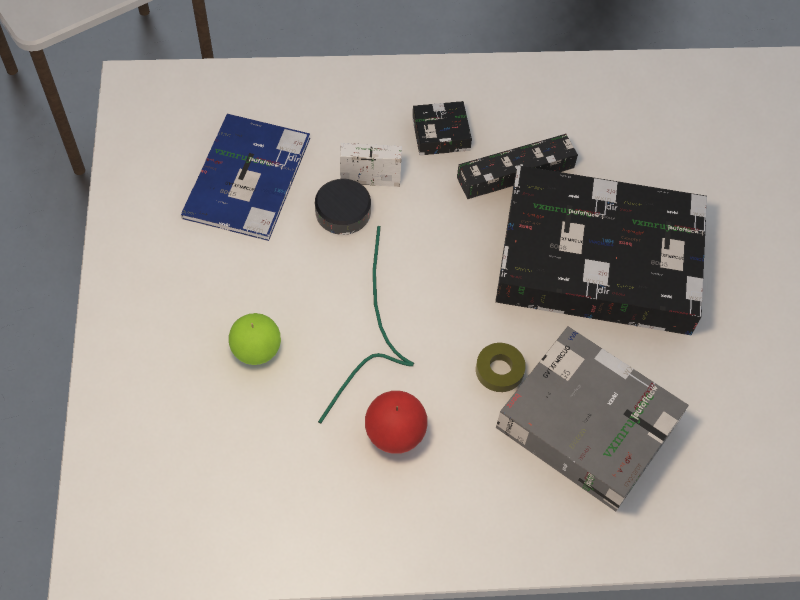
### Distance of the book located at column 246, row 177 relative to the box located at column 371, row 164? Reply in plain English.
Best guess: 0.20 m.

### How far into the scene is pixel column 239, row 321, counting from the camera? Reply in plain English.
I'd say 1.53 m.

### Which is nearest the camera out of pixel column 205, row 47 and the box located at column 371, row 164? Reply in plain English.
That would be the box located at column 371, row 164.

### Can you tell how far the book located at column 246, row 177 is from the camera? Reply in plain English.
About 1.71 m.

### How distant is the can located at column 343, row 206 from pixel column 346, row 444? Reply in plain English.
Close to 0.37 m.

